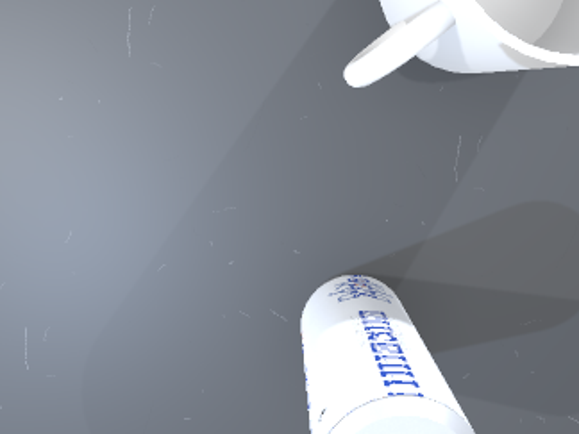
**Question:** i need the depth for the can near [383, 413]
Options: 7.4 inches | 35.9 inches | 78.9 inches | 16.4 inches
**Answer:** 7.4 inches

**Question:** i need the depth for point [345, 299]
Options: 5.8 inches | 11.1 inches
**Answer:** 11.1 inches

**Question:** i need the depth for point [104, 193]
Options: 6.5 inches | 12.1 inches
**Answer:** 12.1 inches

**Question:** i need the depth for point [217, 100]
Options: 23.8 inches | 11.8 inches
**Answer:** 11.8 inches

**Question:** i need the depth for point [347, 15]
Options: 6.0 inches | 11.5 inches
**Answer:** 11.5 inches

**Question:** i need the depth for point [125, 158]
Options: 12.0 inches | 22.1 inches | 40.8 inches | 6.5 inches
**Answer:** 12.0 inches

**Question:** how far apart point [240, 2] and the can near [383, 413]
Options: 3.9 inches | 7.7 inches
**Answer:** 7.7 inches

